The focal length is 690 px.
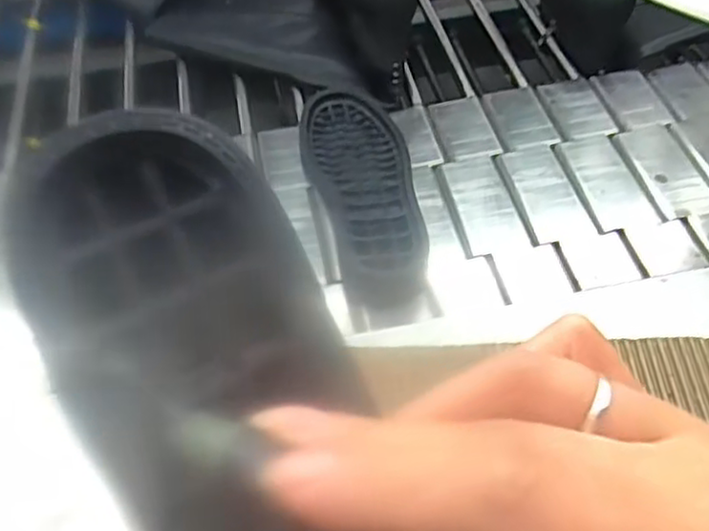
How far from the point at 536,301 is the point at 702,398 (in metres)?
0.159

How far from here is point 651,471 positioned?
0.404 ft

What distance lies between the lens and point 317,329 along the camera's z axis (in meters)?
0.204

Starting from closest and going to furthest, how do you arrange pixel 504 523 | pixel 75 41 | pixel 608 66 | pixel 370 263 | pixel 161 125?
1. pixel 504 523
2. pixel 161 125
3. pixel 370 263
4. pixel 608 66
5. pixel 75 41

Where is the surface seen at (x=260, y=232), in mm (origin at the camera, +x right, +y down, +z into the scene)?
(-28, -10, 203)

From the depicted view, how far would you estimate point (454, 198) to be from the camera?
2.221ft

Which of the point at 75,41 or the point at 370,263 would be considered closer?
the point at 370,263

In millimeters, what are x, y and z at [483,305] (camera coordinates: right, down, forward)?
(113, 35, 604)

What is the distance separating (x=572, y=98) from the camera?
0.764 metres

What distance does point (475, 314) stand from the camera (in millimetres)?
598

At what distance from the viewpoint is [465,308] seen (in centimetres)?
60.3

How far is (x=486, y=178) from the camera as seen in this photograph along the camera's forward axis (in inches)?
27.29

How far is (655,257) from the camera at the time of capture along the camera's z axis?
0.617m

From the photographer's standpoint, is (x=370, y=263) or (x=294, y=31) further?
(x=294, y=31)

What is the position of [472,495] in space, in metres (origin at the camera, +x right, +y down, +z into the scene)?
(0.019, 0.037, 0.110)

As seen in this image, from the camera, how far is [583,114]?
0.746m

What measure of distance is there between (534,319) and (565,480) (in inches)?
19.25

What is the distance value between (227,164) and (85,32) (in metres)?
0.820

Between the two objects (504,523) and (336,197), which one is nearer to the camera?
(504,523)

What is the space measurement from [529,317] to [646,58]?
1.325ft

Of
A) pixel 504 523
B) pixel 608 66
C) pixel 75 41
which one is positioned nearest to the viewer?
pixel 504 523

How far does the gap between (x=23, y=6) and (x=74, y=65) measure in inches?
6.25

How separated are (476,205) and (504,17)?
40.0cm
